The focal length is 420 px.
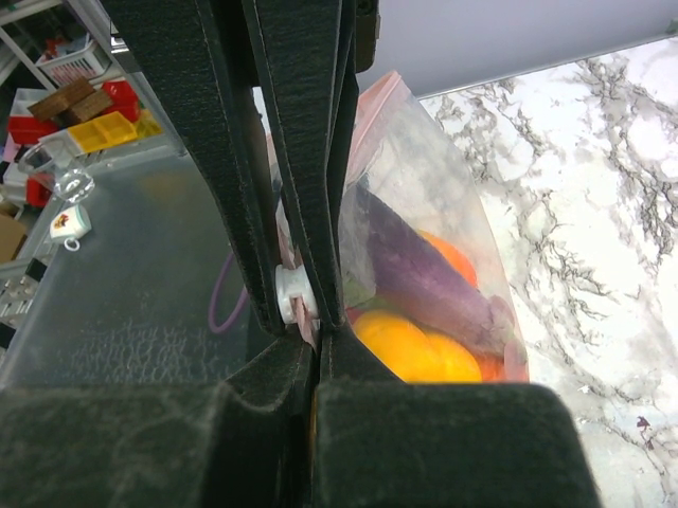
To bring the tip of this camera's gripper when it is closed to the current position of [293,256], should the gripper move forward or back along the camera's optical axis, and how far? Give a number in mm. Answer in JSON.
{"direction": "back", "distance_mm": 45}

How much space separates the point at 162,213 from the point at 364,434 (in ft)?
2.338

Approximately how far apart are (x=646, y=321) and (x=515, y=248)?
0.458 feet

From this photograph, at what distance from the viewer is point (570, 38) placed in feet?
2.131

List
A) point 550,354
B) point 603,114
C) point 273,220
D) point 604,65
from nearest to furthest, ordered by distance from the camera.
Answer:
point 273,220 < point 550,354 < point 603,114 < point 604,65

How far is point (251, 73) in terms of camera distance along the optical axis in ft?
0.285

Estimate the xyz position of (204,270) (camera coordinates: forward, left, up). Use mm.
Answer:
(572, 189, -18)

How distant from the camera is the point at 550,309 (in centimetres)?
41.1

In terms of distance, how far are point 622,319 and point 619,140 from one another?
0.252 metres

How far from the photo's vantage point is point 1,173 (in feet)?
6.648

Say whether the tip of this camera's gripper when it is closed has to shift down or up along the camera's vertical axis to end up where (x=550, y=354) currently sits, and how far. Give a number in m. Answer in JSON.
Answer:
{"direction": "down", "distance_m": 0.071}

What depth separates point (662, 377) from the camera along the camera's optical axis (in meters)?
0.350

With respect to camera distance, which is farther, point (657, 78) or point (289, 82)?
point (657, 78)

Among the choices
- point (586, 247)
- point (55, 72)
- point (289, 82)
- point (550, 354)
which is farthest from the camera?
point (55, 72)

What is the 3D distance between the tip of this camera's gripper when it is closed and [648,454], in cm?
33.0

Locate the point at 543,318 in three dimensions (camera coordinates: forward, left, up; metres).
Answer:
(0.408, -0.199, -0.060)

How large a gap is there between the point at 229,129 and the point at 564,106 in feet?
2.032

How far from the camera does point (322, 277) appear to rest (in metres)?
0.100

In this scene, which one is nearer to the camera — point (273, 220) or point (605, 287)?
point (273, 220)

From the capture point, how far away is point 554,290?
0.421 m

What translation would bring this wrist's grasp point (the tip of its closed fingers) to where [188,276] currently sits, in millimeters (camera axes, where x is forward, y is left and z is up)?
(425, 208, -8)

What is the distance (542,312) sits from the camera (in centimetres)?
41.1

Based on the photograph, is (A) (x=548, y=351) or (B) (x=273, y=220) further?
(A) (x=548, y=351)

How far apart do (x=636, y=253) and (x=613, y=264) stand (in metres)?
0.025

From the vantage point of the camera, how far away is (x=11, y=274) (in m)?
0.659

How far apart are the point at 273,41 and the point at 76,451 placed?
0.228 feet

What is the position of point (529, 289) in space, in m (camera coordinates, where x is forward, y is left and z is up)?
(0.429, -0.194, -0.034)
